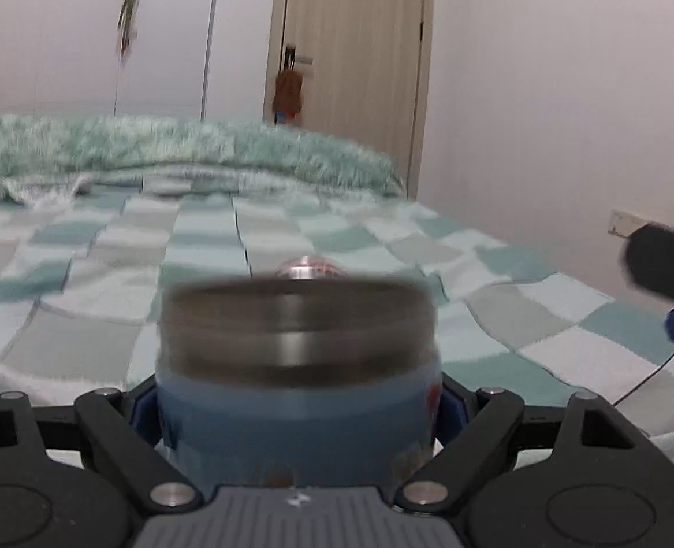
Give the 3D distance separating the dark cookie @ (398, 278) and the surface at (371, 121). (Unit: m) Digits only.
dark cookie not visible
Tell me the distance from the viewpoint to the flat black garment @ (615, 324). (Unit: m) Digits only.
not found
Can you see a blue cup? (Y/N)
Y
